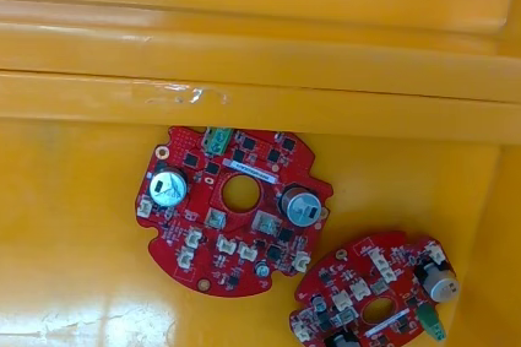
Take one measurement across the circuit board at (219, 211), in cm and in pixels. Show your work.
True size ≈ 9.3 cm
Edges: (136, 206), (325, 219)
Apparent size = sqrt((325 - 136)^2 + (219 - 206)^2) = 189 px
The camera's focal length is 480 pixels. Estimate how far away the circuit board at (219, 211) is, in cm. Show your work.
Depth = focal length * true size / apparent size = 480 * 9.3 / 189 = 23.6 cm
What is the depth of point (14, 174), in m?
0.226
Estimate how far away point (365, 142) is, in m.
0.234
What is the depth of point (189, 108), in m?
0.161
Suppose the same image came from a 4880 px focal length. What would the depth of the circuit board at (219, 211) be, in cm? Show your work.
Depth = focal length * true size / apparent size = 4880 * 9.3 / 189 = 240.1 cm
